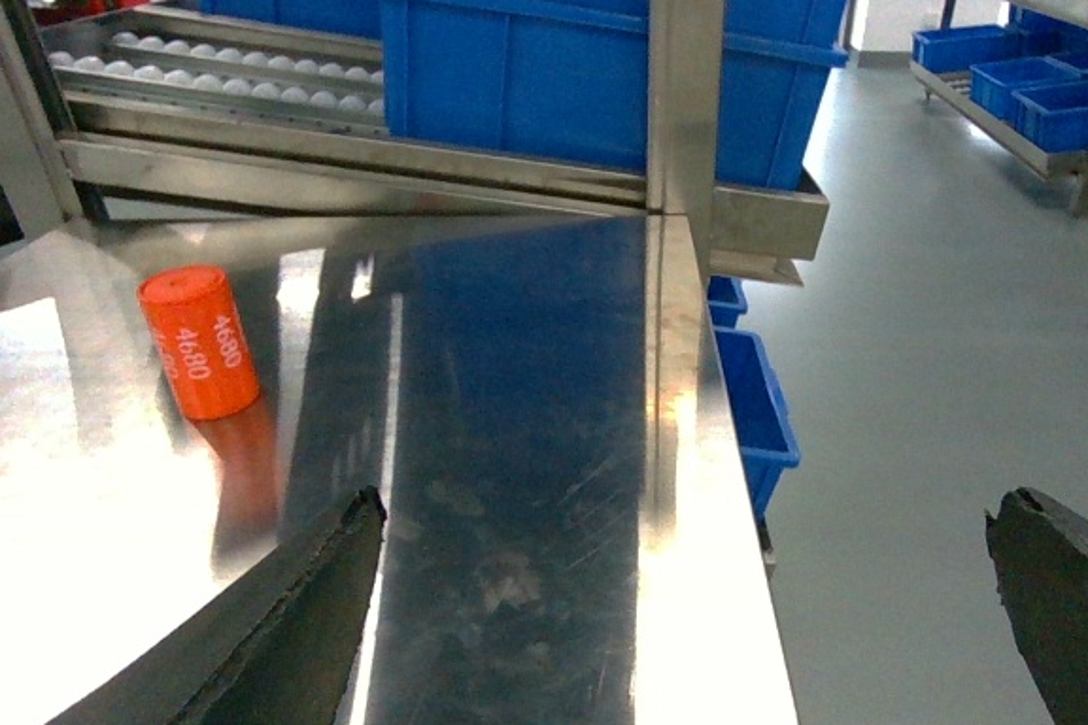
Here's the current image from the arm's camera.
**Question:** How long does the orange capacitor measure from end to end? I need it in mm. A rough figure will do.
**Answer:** 91 mm

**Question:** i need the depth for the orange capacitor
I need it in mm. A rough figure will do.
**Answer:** 417 mm

